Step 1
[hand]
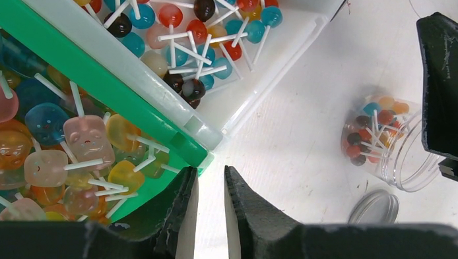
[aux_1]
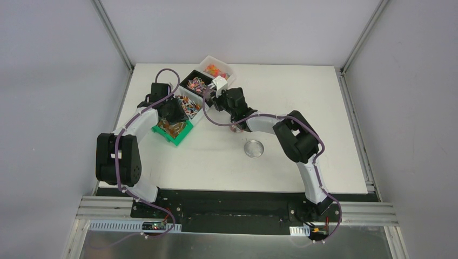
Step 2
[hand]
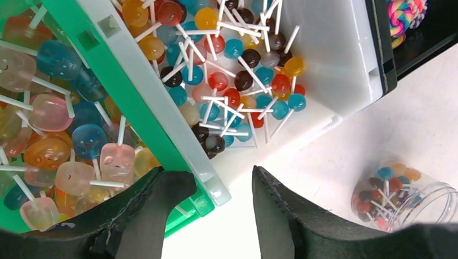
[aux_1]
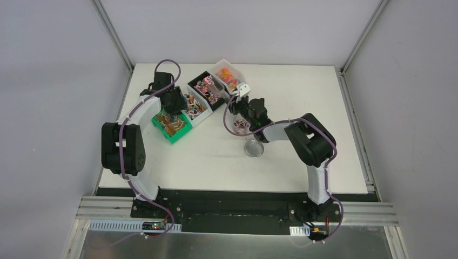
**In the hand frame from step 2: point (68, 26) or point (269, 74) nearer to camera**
I'd say point (68, 26).

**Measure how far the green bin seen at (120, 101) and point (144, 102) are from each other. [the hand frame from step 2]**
Somewhere around 0.4 in.

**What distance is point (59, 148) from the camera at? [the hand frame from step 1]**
Roughly 5.9 in.

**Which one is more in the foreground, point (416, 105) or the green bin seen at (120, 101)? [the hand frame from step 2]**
That would be the green bin seen at (120, 101).

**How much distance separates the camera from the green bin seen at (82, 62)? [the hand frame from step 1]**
The green bin seen at (82, 62) sits about 4.0 in away.

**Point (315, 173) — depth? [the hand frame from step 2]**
Roughly 11.3 in from the viewpoint.

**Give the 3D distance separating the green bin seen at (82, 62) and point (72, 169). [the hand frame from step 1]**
3.0 in or so.

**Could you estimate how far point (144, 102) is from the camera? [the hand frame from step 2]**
Its depth is about 4.8 in.

